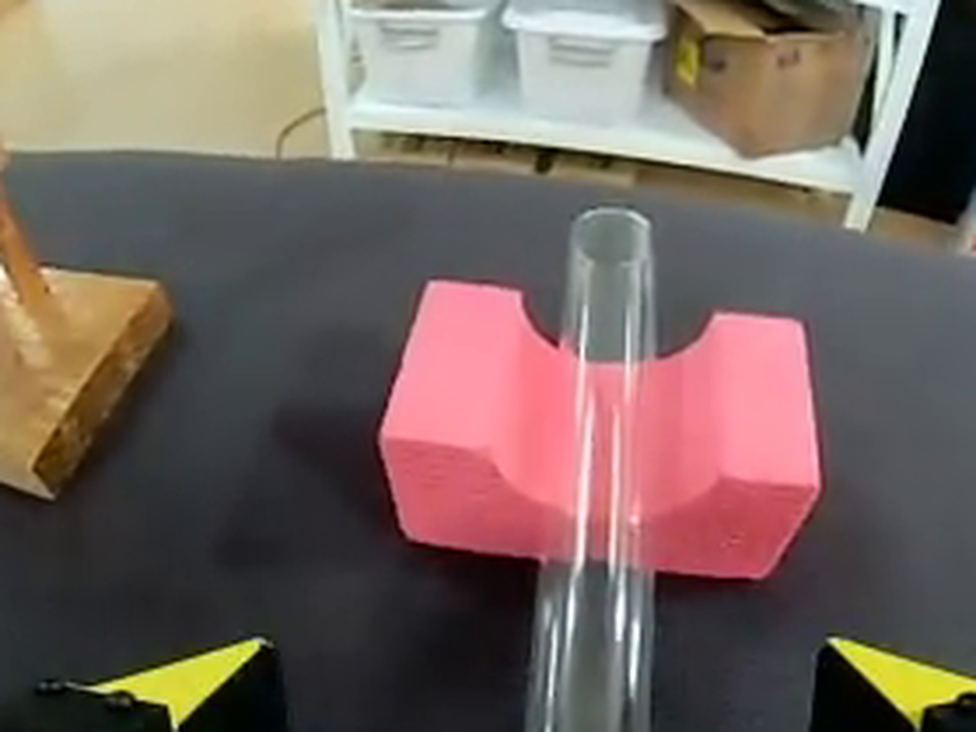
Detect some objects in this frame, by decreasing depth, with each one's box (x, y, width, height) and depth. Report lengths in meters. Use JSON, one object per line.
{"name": "white metal shelf", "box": [350, 63, 511, 133], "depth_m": 1.408}
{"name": "pink foam block", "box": [381, 280, 441, 298], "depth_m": 0.130}

